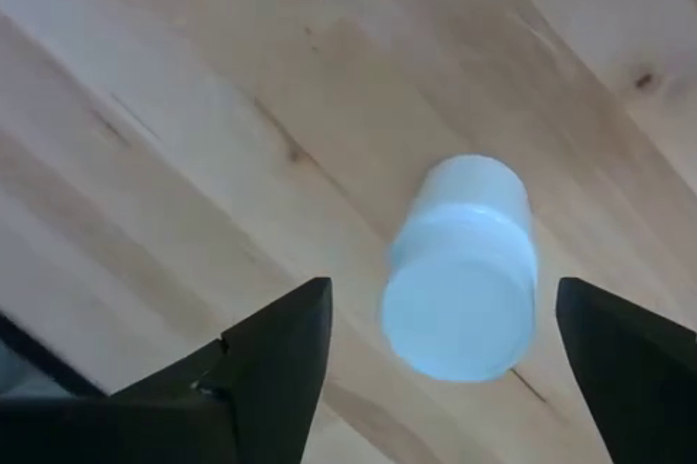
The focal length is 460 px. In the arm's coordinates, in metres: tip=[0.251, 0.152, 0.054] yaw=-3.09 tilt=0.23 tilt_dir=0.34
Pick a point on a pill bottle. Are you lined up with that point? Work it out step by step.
Pill bottle: at (460, 272)
Where the gripper would land: (455, 302)
Gap right in the image ≈ 0.002 m
Gap up in the image ≈ 0.013 m
Image right, in the arm's axes = (cos(yaw), sin(yaw)) = (cos(-3.09), sin(-3.09)) = (-0.999, -0.052)
Image up, in the arm's axes = (-sin(yaw), cos(yaw)) = (0.052, -0.999)
Move = gap right · image right + gap up · image up = 0.002 · (-0.999, -0.052) + 0.013 · (0.052, -0.999) = (-0.001, -0.013) m
Goal = tip + move = (0.251, 0.152) + (-0.001, -0.013) = (0.250, 0.139) m
Distance to move = √((-0.001)² + (-0.013)²) = 0.013 m
Lined up (within 0.02 m)? 0.013 < 0.02, so yes
